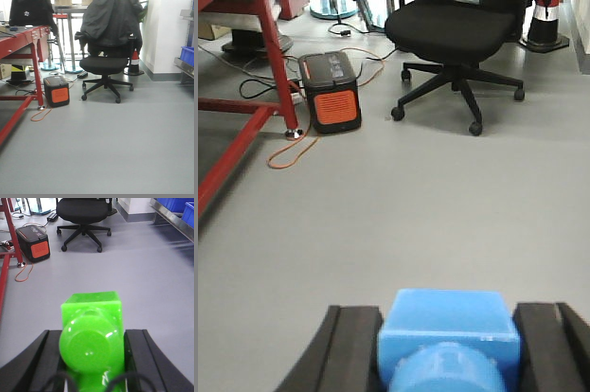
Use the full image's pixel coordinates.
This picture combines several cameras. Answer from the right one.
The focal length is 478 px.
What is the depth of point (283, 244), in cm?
160.5
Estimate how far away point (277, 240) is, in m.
1.620
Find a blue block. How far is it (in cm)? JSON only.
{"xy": [446, 327], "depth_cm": 10.7}
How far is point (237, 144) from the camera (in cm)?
178.6
